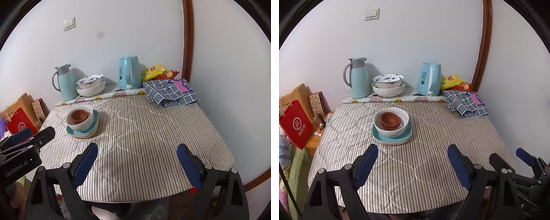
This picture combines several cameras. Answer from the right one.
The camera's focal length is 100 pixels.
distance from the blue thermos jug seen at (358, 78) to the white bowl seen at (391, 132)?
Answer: approximately 394 millimetres
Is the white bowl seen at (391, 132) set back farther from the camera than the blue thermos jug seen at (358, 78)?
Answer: no
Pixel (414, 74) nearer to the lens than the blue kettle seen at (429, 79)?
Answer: no
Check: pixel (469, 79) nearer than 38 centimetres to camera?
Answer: no
